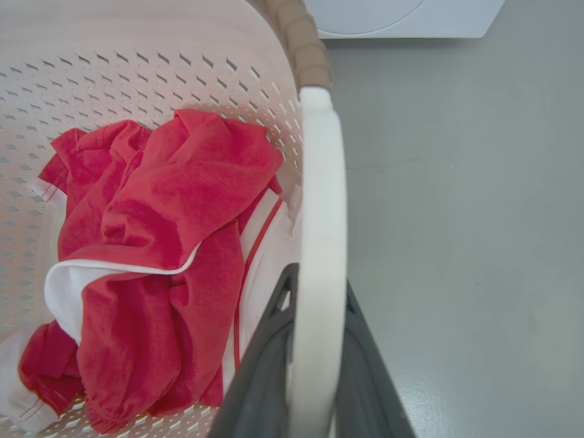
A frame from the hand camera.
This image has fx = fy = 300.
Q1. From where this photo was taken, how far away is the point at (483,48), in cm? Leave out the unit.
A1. 21.6

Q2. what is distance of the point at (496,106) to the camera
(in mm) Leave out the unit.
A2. 213

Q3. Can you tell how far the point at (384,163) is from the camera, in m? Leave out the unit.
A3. 0.227

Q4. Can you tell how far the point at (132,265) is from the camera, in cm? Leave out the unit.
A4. 12.8

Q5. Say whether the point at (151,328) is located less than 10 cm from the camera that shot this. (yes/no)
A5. No.

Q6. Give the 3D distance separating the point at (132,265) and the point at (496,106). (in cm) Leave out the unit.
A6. 25.9

